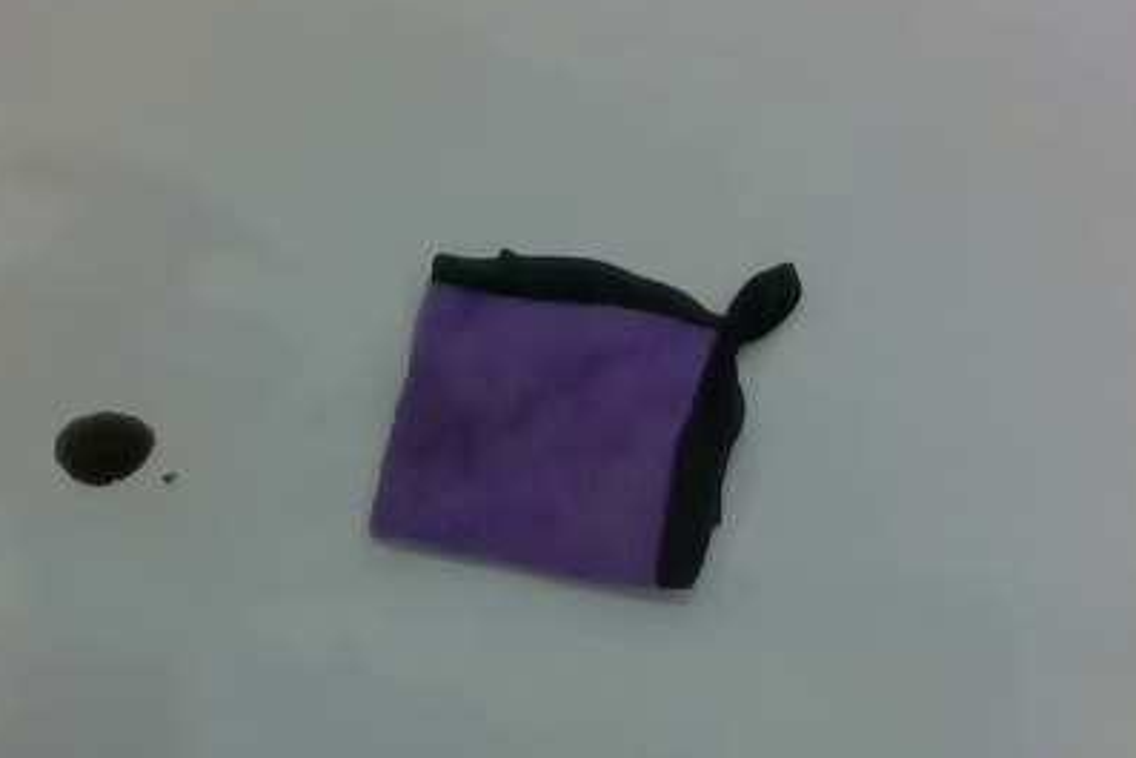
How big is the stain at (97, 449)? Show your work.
Actual size ≈ 3.4 cm
Opposite edges: (55, 449), (153, 449)
Size in pixels = 153 − 55 = 98 px
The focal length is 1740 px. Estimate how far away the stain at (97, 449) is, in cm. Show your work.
Distance = focal length × actual size / size in pixels = 1740 × 3.4 / 98 = 60.4 cm
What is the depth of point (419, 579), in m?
0.563
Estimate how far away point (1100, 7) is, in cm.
68.9
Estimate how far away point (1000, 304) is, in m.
0.612
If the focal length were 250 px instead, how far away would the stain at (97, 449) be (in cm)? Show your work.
Distance = focal length × actual size / size in pixels = 250 × 3.4 / 98 = 8.7 cm
